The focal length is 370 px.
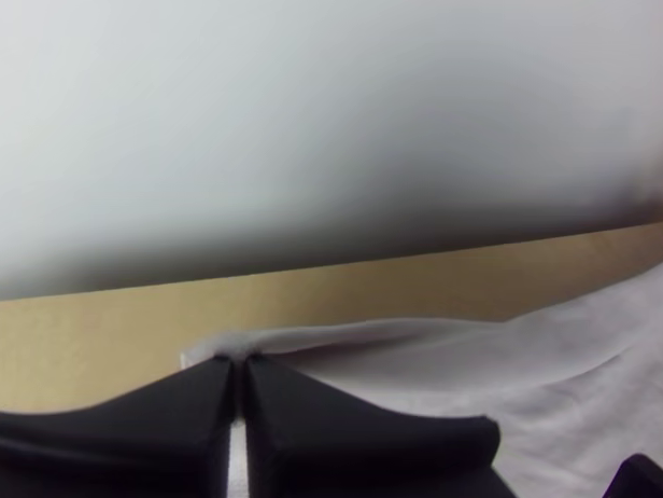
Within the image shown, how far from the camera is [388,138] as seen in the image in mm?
323

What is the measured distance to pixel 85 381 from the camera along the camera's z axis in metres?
0.17

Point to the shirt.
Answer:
(435, 360)

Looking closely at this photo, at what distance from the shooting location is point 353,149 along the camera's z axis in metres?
0.32

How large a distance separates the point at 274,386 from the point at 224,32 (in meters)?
0.24

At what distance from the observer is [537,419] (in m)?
0.19

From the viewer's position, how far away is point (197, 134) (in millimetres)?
274

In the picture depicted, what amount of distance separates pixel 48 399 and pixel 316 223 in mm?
281

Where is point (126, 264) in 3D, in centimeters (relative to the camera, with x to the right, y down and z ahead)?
(-20.9, 1.5, 34.0)

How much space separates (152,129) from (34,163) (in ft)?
0.38

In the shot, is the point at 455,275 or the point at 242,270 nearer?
the point at 455,275

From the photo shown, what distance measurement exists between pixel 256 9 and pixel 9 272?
382 mm

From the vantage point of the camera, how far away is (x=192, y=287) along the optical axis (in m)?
0.22

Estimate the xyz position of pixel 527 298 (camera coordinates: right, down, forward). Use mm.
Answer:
(150, 33, 249)

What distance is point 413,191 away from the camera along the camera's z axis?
1.221 ft

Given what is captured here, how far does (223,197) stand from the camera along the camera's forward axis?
1.056ft

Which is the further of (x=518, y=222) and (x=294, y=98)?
(x=518, y=222)

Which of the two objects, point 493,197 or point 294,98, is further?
point 493,197
